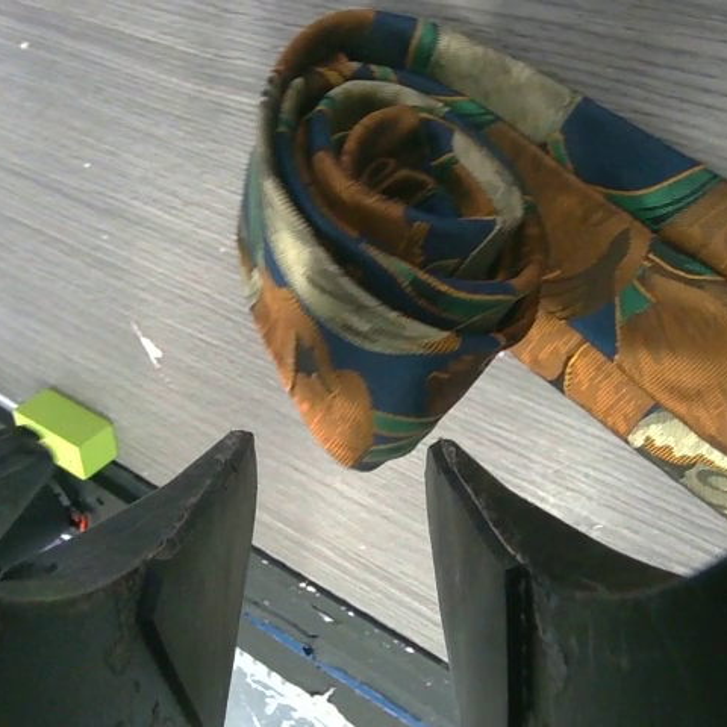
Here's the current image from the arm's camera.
1. Tell me the sideways offset of the green block at pixel (78, 435) relative to the end effector.
1. right 0.140 m
2. left 0.140 m
2.
2. How deep is the green block at pixel (78, 435) relative to the fingertips, in the gripper's pointing direction?
1. 0.112 m
2. 0.182 m
1.
